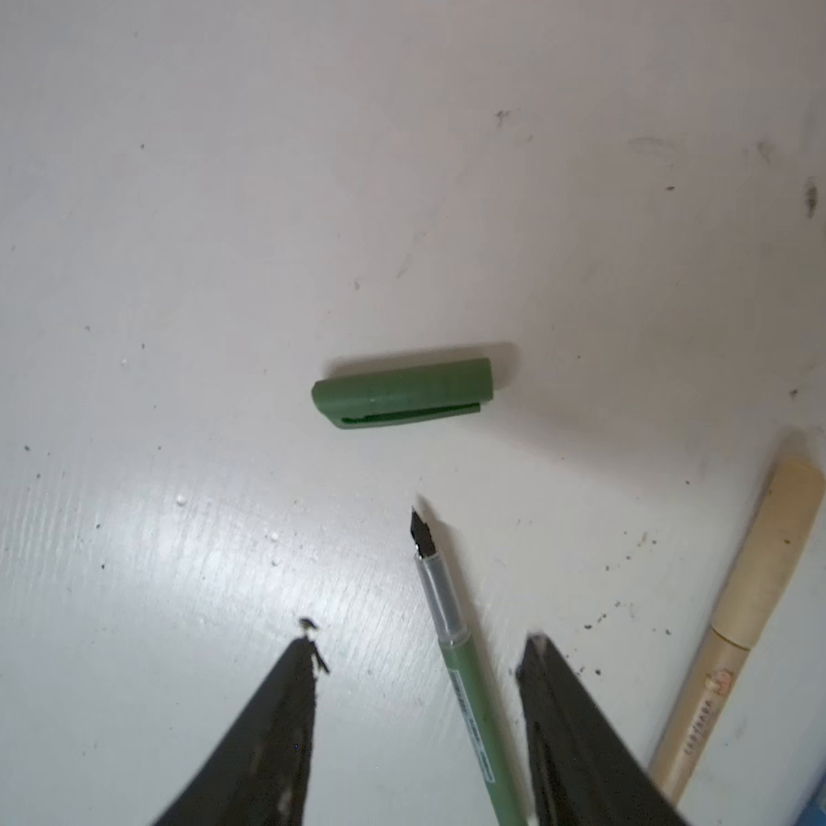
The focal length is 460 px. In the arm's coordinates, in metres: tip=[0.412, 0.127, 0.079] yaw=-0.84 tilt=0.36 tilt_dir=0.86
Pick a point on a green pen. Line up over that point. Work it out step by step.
Green pen: at (440, 595)
Spot straight below the gripper: (422, 532)
Error right in the picture ≈ 0.006 m
Error up in the picture ≈ -0.022 m
Picture right, in the arm's axes = (cos(yaw), sin(yaw)) = (cos(-0.84), sin(-0.84)) = (0.667, -0.745)
Picture up, in the arm's axes = (-sin(yaw), cos(yaw)) = (0.745, 0.667)
Move = error right * picture right + error up * picture up = 0.006 * (0.667, -0.745) + (-0.022) * (0.745, 0.667) = (-0.012, -0.019) m
New position = tip + move = (0.412, 0.127) + (-0.012, -0.019) = (0.400, 0.108) m
Distance to move = sqrt((-0.012)^2 + (-0.019)^2) = 0.022 m
Lined up already (within 0.02 m)? 0.022 >= 0.02, so no
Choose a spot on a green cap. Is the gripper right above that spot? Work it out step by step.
Green cap: at (413, 394)
Spot straight below the gripper: (422, 532)
Error right in the picture ≈ -0.003 m
Error up in the picture ≈ 0.046 m
Picture right, in the arm's axes = (cos(yaw), sin(yaw)) = (cos(-0.84), sin(-0.84)) = (0.667, -0.745)
Picture up, in the arm's axes = (-sin(yaw), cos(yaw)) = (0.745, 0.667)
Move = error right * picture right + error up * picture up = -0.003 * (0.667, -0.745) + 0.046 * (0.745, 0.667) = (0.032, 0.033) m
New position = tip + move = (0.412, 0.127) + (0.032, 0.033) = (0.444, 0.160) m
Distance to move = sqrt(0.032^2 + 0.033^2) = 0.046 m
Lined up (within 0.02 m)? 0.046 >= 0.02, so no
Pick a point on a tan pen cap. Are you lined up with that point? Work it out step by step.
Tan pen cap: at (789, 506)
Spot straight below the gripper: (422, 532)
Error right in the picture ≈ 0.113 m
Error up in the picture ≈ 0.015 m
Picture right, in the arm's axes = (cos(yaw), sin(yaw)) = (cos(-0.84), sin(-0.84)) = (0.667, -0.745)
Picture up, in the arm's axes = (-sin(yaw), cos(yaw)) = (0.745, 0.667)
Move = error right * picture right + error up * picture up = 0.113 * (0.667, -0.745) + 0.015 * (0.745, 0.667) = (0.087, -0.074) m
New position = tip + move = (0.412, 0.127) + (0.087, -0.074) = (0.499, 0.053) m
Distance to move = sqrt(0.087^2 + (-0.074)^2) = 0.114 m
Lined up (within 0.02 m)? 0.114 >= 0.02, so no
